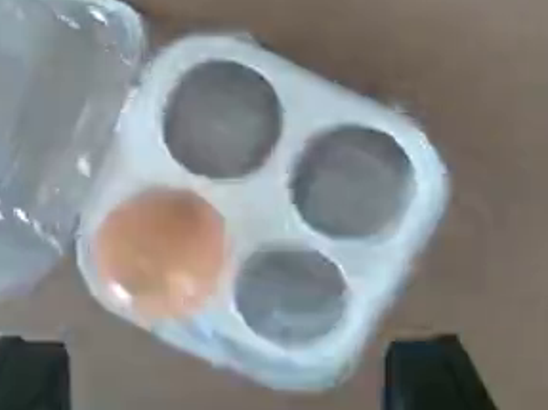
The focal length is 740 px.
the spot at (119, 35) depth (from camera) (cm)	21.6
the spot at (495, 199) range from camera (cm)	26.7
depth at the spot at (98, 338) (cm)	30.3
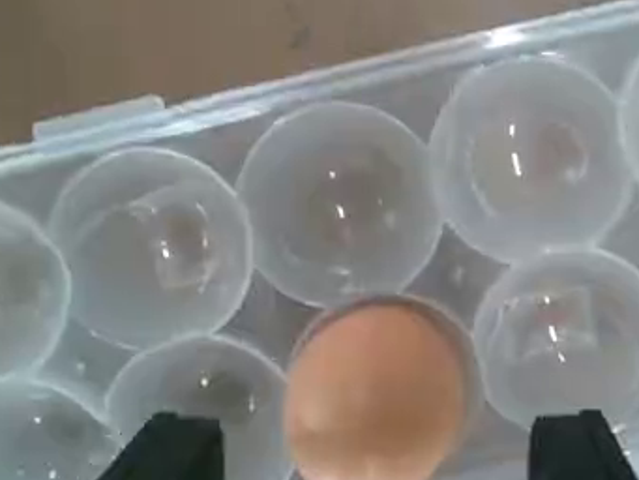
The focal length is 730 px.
the spot at (536, 407) depth (from camera) (cm)	18.6
the spot at (193, 295) range from camera (cm)	19.6
depth at the spot at (328, 479) (cm)	16.6
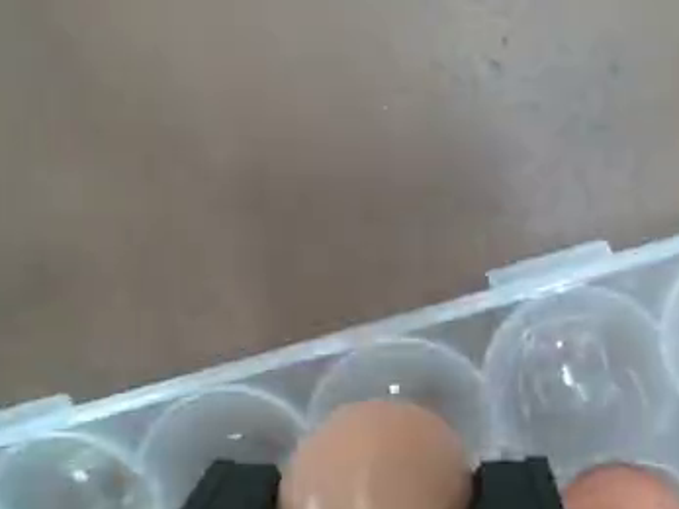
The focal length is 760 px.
the spot at (638, 367) depth (from camera) (cm)	19.3
the spot at (218, 30) range from camera (cm)	22.4
depth at the spot at (658, 369) (cm)	19.2
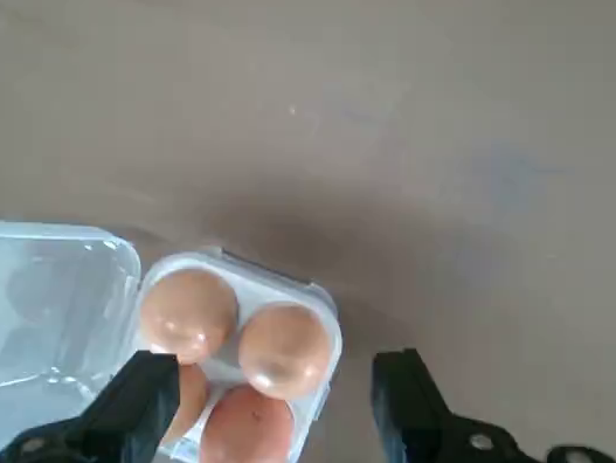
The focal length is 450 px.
the spot at (254, 309) depth (from camera) (cm)	22.2
the spot at (21, 350) range from camera (cm)	21.5
depth at the spot at (333, 283) (cm)	25.0
